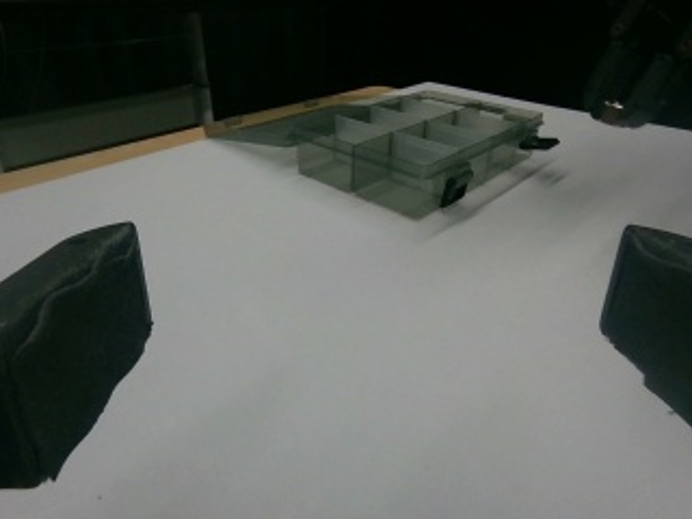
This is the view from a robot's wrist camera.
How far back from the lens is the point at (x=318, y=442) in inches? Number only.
7.0
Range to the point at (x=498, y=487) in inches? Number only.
6.5
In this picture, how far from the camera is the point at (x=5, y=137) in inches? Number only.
55.8
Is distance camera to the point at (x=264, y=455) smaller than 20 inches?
Yep
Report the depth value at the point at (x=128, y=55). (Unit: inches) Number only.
61.9
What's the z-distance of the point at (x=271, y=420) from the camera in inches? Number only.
7.4
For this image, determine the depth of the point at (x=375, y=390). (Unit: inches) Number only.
8.0
